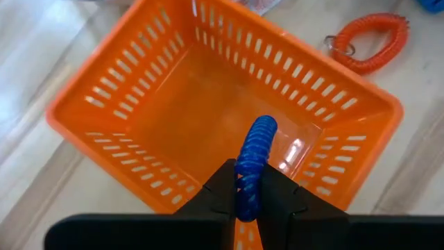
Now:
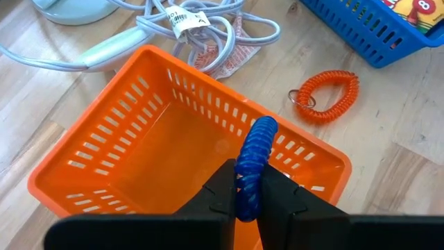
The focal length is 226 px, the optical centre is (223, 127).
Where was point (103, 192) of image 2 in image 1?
[122, 135]
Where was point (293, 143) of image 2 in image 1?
[333, 87]
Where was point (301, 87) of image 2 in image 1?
[340, 31]
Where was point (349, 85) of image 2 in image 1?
[396, 31]
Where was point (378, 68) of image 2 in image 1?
[433, 13]
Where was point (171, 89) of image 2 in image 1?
[194, 27]
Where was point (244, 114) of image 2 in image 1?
[279, 52]
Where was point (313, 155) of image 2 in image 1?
[356, 100]
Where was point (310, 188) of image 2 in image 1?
[347, 139]
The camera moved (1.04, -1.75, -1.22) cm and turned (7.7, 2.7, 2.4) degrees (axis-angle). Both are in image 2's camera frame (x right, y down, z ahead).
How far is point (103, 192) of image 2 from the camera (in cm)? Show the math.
Match in image 1: (122, 135)
Lens distortion: small
With the camera's turn undone = (122, 135) rotated by (-7.7, -2.7, -2.4) degrees = (108, 171)
Shift in y = 171 - 192 = -21 px
Pixels from centre = 171 - 127 = 44 px
Depth = (focal length * move down - pixels from centre * move ahead) / shift = (226 * (-1.75) - 44 * (-1.22)) / (-21) = (-395.5 - (-53.68)) / (-21) = -341.82 / (-21) = 16.3 cm
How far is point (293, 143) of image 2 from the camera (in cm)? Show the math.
Match in image 1: (333, 87)
Lens distortion: small
With the camera's turn undone = (333, 87) rotated by (-7.7, -2.7, -2.4) degrees = (317, 114)
Shift in y = 114 - 143 = -29 px
Pixels from centre = 114 - 127 = -13 px
Depth = (focal length * move down - pixels from centre * move ahead) / shift = (226 * (-1.75) - (-13) * (-1.22)) / (-29) = (-395.5 - 15.86) / (-29) = -411.36 / (-29) = 14.2 cm
